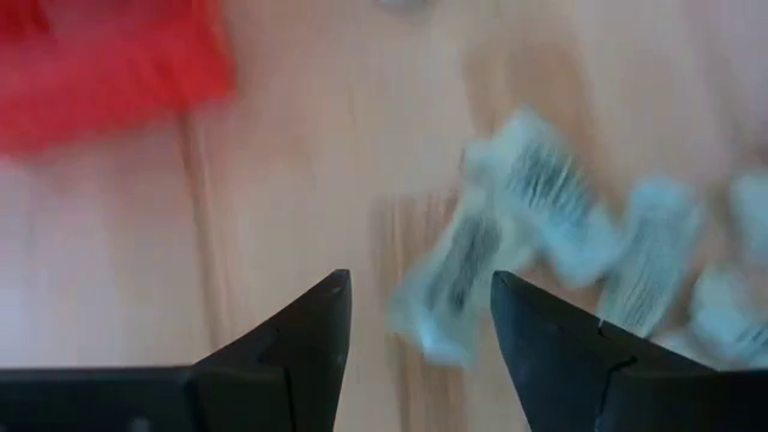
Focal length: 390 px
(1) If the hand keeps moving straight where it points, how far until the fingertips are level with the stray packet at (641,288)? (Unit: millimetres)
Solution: 8 millimetres
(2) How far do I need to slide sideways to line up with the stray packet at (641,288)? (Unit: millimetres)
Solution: Right by 68 millimetres
